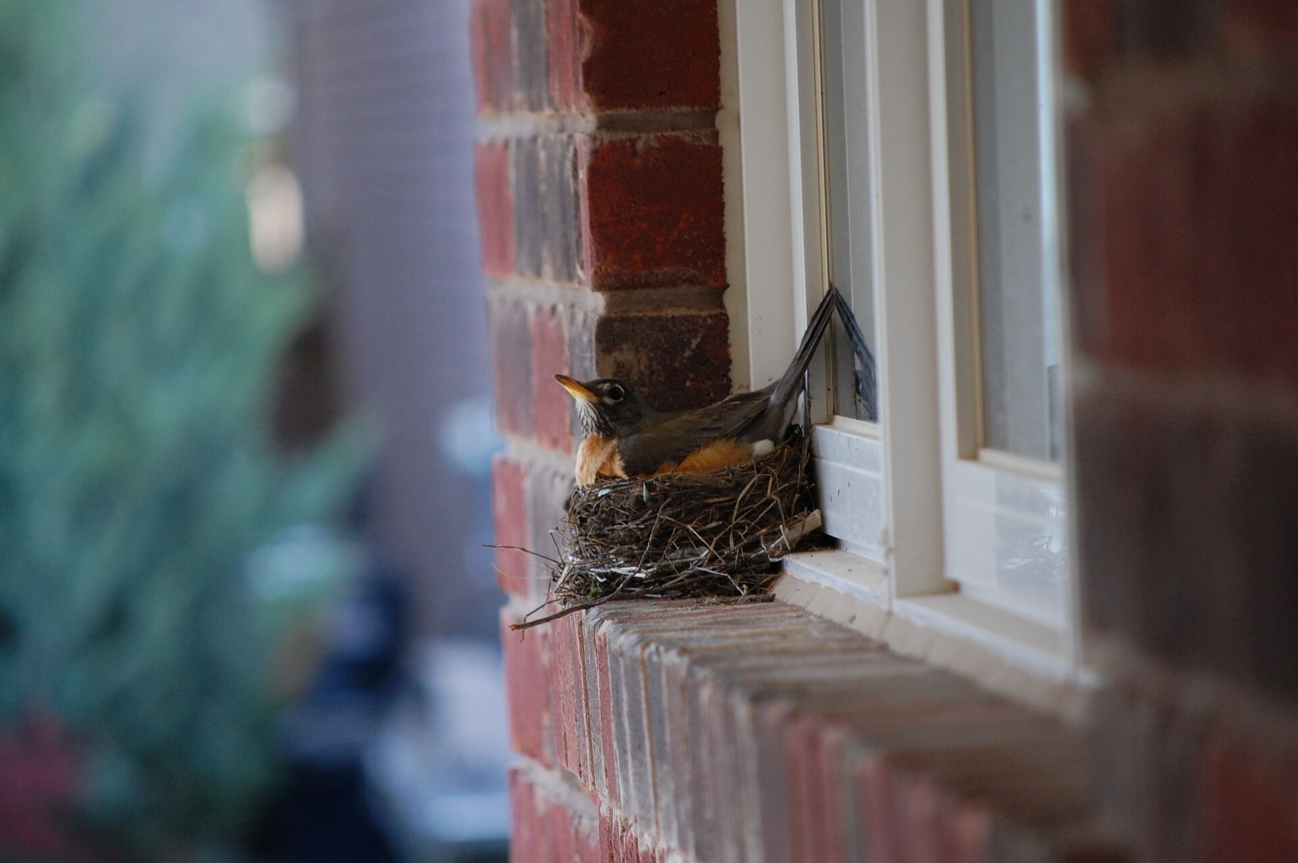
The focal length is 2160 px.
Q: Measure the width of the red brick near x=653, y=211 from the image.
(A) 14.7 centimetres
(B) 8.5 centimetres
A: B
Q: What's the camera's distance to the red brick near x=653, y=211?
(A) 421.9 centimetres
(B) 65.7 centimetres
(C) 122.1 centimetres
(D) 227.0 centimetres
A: C
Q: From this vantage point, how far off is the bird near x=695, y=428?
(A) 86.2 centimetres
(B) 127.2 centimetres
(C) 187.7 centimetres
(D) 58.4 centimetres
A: B
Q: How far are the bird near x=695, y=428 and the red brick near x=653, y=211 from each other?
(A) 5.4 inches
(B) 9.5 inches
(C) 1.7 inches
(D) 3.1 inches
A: A
